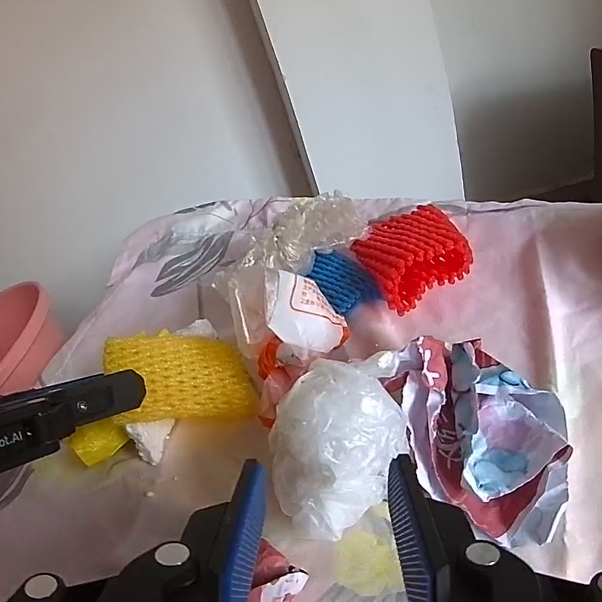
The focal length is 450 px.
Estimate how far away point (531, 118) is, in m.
0.956
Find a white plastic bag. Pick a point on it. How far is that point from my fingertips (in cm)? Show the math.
Where the fingertips would meet: at (330, 479), depth ≈ 12.9 cm
White plastic bag: at (338, 434), depth ≈ 15.0 cm
Ahead = object depth − fingertip depth = 15.0 − 12.9 = 2.1 cm
Right of the fingertips ≈ 0.3 cm
Down from the fingertips ≈ -1.0 cm
Distance = √(ahead² + right² + down²) = √(2.1² + 0.3² + (-1.0)²) = 2.3 cm
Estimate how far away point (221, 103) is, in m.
0.681
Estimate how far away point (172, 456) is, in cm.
22.8
